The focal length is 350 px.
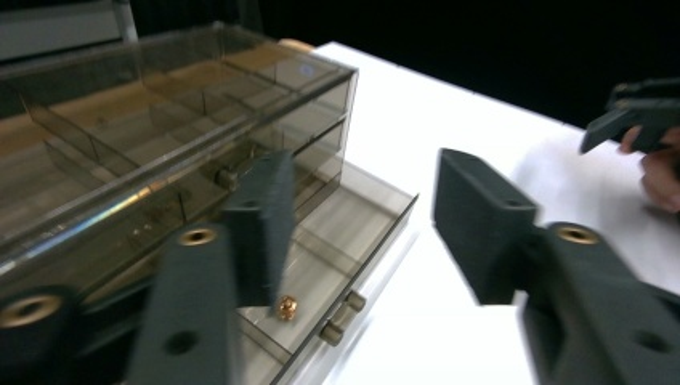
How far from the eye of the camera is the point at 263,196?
82 mm

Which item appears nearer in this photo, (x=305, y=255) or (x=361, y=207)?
(x=305, y=255)

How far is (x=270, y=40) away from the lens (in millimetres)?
264

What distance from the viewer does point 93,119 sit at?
0.744 feet

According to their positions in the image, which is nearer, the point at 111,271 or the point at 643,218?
the point at 111,271

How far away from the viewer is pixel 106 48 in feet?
0.76

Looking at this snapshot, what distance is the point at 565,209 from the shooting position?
329mm

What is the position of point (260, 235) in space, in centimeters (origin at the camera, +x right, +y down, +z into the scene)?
(-1.8, 1.0, 7.9)

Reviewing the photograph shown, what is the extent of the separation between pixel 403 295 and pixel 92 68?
250mm

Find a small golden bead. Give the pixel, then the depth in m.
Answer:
[286, 307], 0.204 m

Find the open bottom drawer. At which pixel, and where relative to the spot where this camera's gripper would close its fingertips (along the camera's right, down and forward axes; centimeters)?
(337,265), offset (-1.2, 4.8, 13.0)

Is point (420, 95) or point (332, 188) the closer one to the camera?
point (332, 188)

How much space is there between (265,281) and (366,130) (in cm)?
32.5

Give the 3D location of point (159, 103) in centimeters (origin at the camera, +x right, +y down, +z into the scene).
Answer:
(-13.2, -6.5, 25.3)

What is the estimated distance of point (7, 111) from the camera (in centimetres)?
18.9

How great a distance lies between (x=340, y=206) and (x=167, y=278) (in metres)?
0.23

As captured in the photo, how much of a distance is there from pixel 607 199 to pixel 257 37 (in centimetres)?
36.6

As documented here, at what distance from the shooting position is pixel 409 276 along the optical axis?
248 mm

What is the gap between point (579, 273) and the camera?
6.0cm
